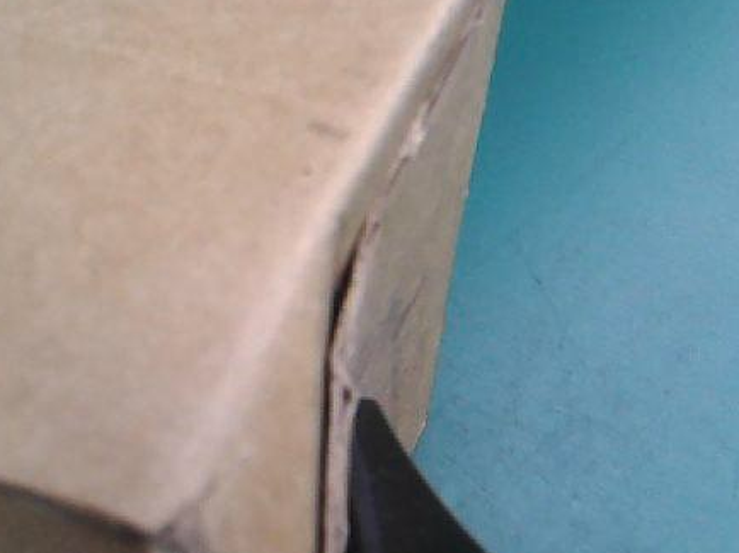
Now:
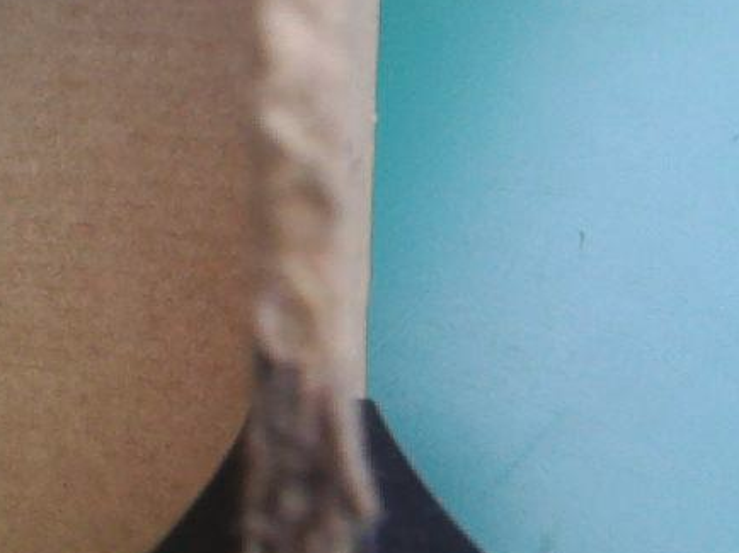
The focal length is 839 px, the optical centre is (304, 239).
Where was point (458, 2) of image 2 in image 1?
out of view
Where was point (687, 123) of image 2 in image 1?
out of view
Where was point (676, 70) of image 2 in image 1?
out of view
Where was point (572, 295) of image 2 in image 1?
out of view
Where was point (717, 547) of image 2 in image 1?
out of view
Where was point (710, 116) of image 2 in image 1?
out of view
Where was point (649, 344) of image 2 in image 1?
out of view
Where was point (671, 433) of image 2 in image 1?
out of view
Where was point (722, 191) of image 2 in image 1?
out of view
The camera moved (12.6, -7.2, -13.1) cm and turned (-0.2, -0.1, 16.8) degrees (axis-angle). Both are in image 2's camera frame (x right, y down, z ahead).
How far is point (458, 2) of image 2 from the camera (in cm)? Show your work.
In image 1: out of view, so can't triangulate
Estimated depth ≈ 46.0 cm
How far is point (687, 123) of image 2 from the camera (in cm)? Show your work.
In image 1: out of view, so can't triangulate
Estimated depth ≈ 40.9 cm
